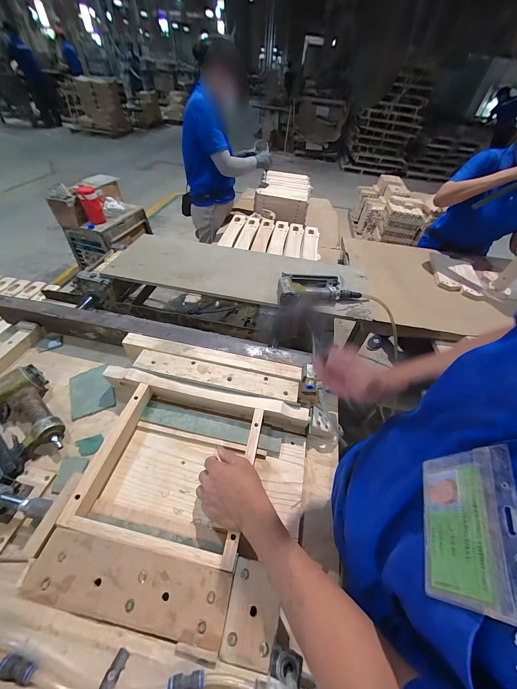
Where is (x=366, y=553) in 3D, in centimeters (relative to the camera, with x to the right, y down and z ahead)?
(13.1, 25.3, 30.0)

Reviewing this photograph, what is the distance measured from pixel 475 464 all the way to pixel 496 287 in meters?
1.193

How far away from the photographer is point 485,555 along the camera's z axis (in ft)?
0.530

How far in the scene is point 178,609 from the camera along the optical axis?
340mm

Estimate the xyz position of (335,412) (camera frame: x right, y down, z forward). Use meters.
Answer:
(0.198, 0.173, 0.638)

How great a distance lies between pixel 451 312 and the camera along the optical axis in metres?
1.035

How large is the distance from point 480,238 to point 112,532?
169.7cm

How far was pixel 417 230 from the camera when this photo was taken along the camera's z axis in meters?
2.040

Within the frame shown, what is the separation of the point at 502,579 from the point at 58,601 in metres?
0.500

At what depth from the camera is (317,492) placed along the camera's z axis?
0.513 meters

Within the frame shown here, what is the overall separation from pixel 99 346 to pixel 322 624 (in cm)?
74.2

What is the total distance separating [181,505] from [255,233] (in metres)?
1.134

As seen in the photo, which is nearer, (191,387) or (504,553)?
(504,553)

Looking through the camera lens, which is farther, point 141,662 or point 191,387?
point 191,387

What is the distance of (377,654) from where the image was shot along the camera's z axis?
0.749 feet

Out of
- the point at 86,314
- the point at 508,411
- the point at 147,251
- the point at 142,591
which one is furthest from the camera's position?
the point at 147,251

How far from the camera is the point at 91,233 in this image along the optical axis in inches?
62.98

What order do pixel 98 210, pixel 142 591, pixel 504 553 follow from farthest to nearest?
pixel 98 210 → pixel 142 591 → pixel 504 553

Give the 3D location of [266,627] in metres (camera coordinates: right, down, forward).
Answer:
(0.010, 0.373, 0.327)

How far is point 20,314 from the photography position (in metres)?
0.674

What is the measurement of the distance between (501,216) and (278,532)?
152.7 cm

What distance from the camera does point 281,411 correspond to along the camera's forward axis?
548mm

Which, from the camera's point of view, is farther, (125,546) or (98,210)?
(98,210)
